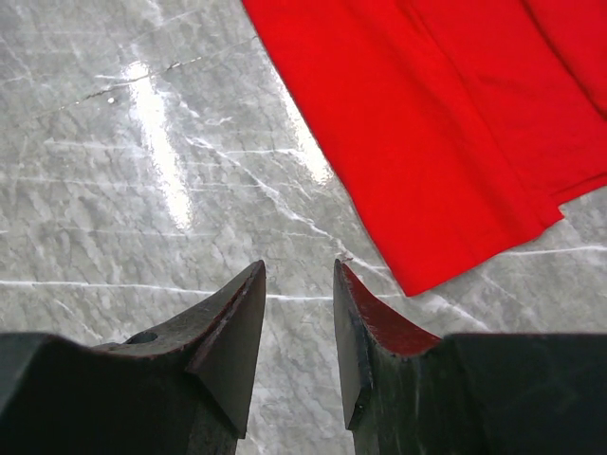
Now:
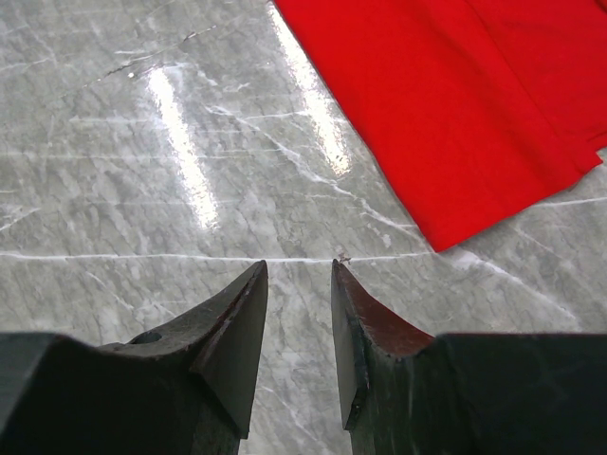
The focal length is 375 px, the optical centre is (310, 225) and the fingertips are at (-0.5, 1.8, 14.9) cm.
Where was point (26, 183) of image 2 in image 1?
out of view
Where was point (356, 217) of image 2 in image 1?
[331, 257]
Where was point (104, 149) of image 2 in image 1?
[79, 174]
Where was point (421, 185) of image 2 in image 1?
[396, 229]
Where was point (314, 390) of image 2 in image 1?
[282, 426]
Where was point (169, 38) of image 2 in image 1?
[152, 66]
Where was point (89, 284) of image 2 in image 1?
[56, 312]
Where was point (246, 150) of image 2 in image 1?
[225, 184]
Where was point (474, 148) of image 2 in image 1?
[447, 196]
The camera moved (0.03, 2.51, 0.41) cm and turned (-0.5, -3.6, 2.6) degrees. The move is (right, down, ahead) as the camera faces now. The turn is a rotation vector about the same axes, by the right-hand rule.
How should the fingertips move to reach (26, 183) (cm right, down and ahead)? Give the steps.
In image 1: out of view, so can't triangulate
Depth: about 29.1 cm
Right of the camera: about -22.5 cm
Down from the camera: about -3.3 cm
Offset = (right, down, depth) - fingertips = (-22.5, -3.3, 29.1) - (-0.5, 1.8, 14.9) = (-22.0, -5.1, 14.2) cm
Between the fingers? no
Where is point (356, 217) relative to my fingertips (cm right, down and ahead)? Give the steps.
In image 1: (331, 257)
Lens distortion: small
Corrected for the turn = (331, 257) rotated by (0.5, 3.6, -2.6) degrees = (356, 252)
Parallax in y = 252 - 217 = 35 px
Pixels from centre = 252 - 225 = 27 px
Depth = (focal length * move down - pixels from centre * move ahead) / parallax = (375 * 2.51 - 27 * 0.41) / 35 = (941.25 - 11.07) / 35 = 930.18 / 35 = 26.6 cm
Right of the camera = (x - centre x) * depth / focal length = (356 - 310) * 26.6 / 375 = 3.3 cm
Down from the camera = (y - centre y) * depth / focal length = (217 - 225) * 26.6 / 375 = -0.6 cm
Offset = (right, down, depth) - fingertips = (3.3, -0.6, 26.6) - (-0.5, 1.8, 14.9) = (3.8, -2.4, 11.7) cm
Between the fingers? no
